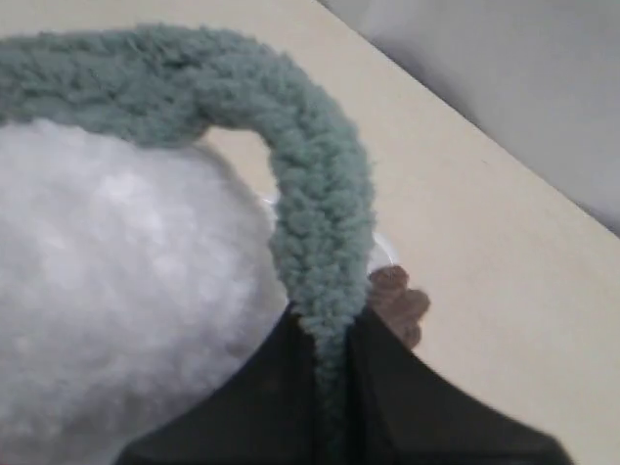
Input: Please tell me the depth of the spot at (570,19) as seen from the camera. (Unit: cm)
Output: 28.7
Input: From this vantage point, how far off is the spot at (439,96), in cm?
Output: 38.9
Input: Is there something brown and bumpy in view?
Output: Yes
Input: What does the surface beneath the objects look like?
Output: A plain, pale beige surface
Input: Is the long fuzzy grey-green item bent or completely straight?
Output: Bent
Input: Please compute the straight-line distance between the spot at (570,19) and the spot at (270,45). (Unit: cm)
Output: 19.9
